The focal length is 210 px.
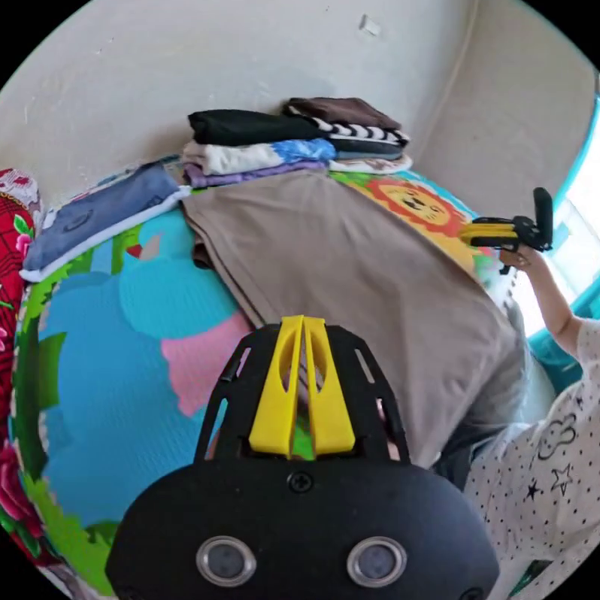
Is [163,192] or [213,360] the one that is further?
[163,192]

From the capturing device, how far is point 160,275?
304 millimetres

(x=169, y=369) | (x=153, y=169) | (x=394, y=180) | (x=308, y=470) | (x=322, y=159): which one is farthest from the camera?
(x=394, y=180)

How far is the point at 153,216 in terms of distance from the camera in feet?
1.30

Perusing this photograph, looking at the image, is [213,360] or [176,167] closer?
[213,360]

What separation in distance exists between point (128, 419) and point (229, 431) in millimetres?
221

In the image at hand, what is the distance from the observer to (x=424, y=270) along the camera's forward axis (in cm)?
38.3

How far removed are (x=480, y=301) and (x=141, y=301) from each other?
62.5cm

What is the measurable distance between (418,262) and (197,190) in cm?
57.9

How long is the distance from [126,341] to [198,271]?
0.15m

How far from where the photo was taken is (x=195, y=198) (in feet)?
1.41

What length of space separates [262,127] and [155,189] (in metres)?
0.35

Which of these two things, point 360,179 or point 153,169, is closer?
point 153,169

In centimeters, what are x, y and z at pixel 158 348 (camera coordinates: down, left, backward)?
(5.9, 18.1, -23.0)

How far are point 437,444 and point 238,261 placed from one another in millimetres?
392

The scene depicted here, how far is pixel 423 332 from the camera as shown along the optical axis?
0.29m

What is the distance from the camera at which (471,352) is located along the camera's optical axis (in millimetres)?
278

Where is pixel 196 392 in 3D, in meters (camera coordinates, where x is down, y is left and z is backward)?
(0.101, 0.117, -0.207)

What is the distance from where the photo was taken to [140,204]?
1.225ft

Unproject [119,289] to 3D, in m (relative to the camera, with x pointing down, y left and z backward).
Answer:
(-0.022, 0.295, -0.274)

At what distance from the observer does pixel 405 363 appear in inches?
10.23

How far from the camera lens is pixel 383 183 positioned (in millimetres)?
721

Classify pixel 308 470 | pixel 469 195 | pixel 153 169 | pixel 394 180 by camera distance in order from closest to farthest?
pixel 308 470, pixel 153 169, pixel 394 180, pixel 469 195
